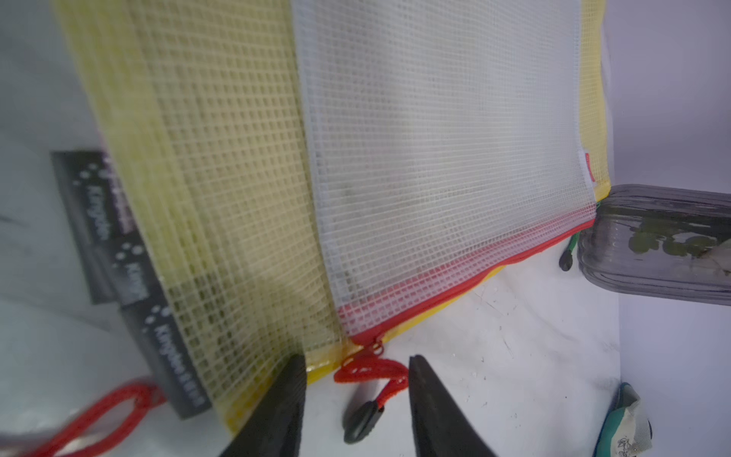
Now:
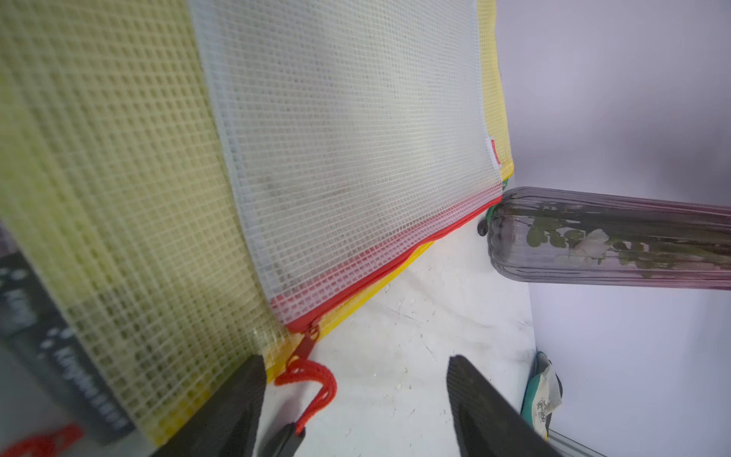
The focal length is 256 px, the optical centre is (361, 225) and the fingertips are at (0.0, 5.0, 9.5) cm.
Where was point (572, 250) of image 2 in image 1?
[697, 260]
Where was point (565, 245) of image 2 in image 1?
[686, 253]
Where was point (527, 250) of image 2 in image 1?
[628, 255]
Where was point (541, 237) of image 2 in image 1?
[651, 243]
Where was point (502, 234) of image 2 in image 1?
[596, 235]
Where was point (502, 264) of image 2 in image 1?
[593, 269]
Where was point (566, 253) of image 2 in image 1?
[687, 263]
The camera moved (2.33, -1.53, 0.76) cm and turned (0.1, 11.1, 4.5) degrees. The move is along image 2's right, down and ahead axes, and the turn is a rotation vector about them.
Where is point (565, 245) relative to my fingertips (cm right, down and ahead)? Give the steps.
Same point in image 1: (686, 253)
Lens distortion: small
Corrected for the turn = (686, 253) rotated by (-0.1, -11.1, -4.5) degrees = (582, 229)
Parallax in x = 582 − 565 = 17 px
Pixels from centre = 582 − 361 = 221 px
Depth = (focal length × move right − pixels from centre × move ahead) ÷ parallax = (256 × 2.33 − 221 × 0.76) ÷ 17 = (596.48 − 167.96) ÷ 17 = 428.52 ÷ 17 = 25.2 cm
Right of the camera ≈ 20.2 cm
Down from the camera ≈ 1.8 cm
From the fingertips = (right, down, depth) − fingertips = (20.2, 1.8, 25.2) − (0.0, 5.0, 9.5) = (20.2, -3.2, 15.7) cm
Between the fingers? no
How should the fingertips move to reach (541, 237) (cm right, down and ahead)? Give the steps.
Same point in image 1: (651, 243)
Lens distortion: small
Corrected for the turn = (651, 243) rotated by (-0.1, -11.1, -4.5) degrees = (558, 223)
Parallax in x = 558 − 541 = 17 px
Pixels from centre = 558 − 361 = 197 px
Depth = (focal length × move right − pixels from centre × move ahead) ÷ parallax = (256 × 2.33 − 197 × 0.76) ÷ 17 = (596.48 − 149.72) ÷ 17 = 446.76 ÷ 17 = 26.3 cm
Right of the camera = (x − centre x) × depth ÷ focal length = (541 − 361) × 26.3 ÷ 256 = 18.5 cm
Down from the camera = (y − centre y) × depth ÷ focal length = (237 − 225) × 26.3 ÷ 256 = 1.2 cm
From the fingertips = (right, down, depth) − fingertips = (18.5, 1.2, 26.3) − (0.0, 5.0, 9.5) = (18.5, -3.8, 16.8) cm
Between the fingers? no
